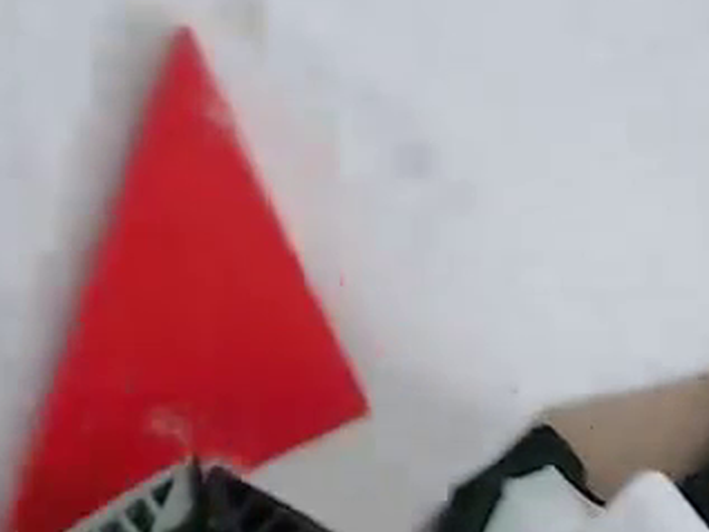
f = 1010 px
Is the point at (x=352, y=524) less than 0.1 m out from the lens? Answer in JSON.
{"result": false}
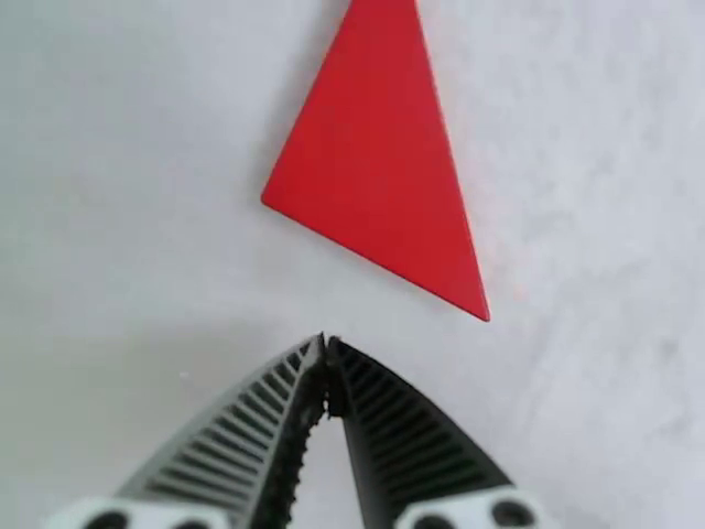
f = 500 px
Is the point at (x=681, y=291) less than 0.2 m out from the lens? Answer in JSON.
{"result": true}
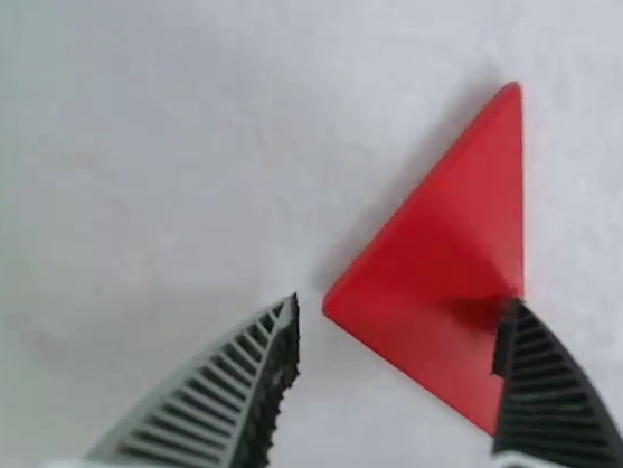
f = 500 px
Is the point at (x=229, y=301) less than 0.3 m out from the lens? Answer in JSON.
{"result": true}
